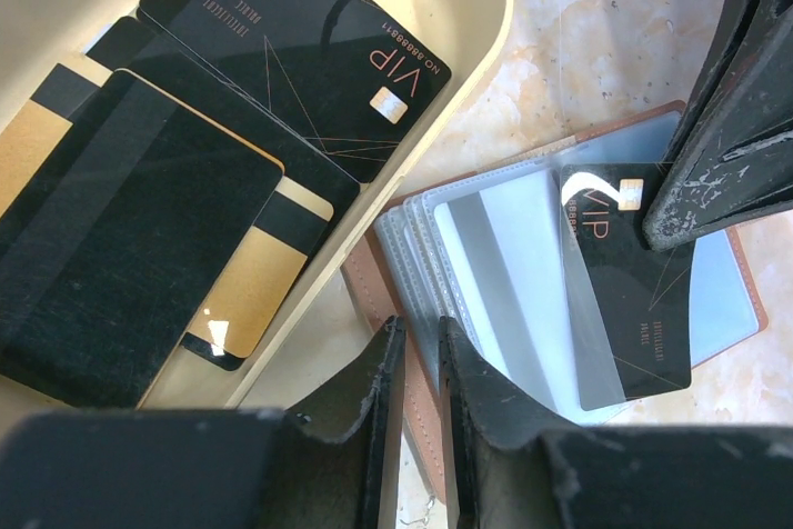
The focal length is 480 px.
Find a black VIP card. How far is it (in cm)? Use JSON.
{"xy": [632, 322], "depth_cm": 17.2}
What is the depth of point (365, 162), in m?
0.156
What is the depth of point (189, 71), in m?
0.141
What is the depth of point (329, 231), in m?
0.150
